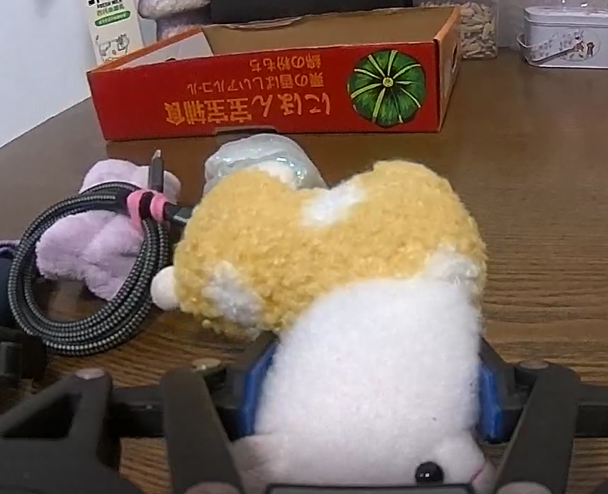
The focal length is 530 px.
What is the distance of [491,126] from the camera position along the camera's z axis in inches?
15.01

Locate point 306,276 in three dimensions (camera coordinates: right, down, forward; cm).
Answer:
(0.0, 0.7, 12.8)

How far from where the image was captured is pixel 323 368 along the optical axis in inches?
4.15

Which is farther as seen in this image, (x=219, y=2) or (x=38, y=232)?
(x=219, y=2)

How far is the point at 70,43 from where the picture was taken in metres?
0.868

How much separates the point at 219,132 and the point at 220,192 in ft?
0.975

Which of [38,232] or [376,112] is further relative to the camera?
[376,112]

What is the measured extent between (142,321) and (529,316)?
165mm

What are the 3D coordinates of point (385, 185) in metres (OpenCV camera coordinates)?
(0.021, -0.016, 0.133)

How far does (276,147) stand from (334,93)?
0.163 m

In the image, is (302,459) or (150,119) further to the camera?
(150,119)

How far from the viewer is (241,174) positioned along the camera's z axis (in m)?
0.161

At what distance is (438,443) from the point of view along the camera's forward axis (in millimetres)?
93

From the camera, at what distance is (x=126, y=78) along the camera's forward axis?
43.8cm

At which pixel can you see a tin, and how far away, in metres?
[569, 44], 0.497 metres

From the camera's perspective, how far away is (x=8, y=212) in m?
0.378

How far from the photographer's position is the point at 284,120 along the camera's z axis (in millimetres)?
413

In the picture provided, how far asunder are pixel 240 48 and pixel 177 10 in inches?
4.51
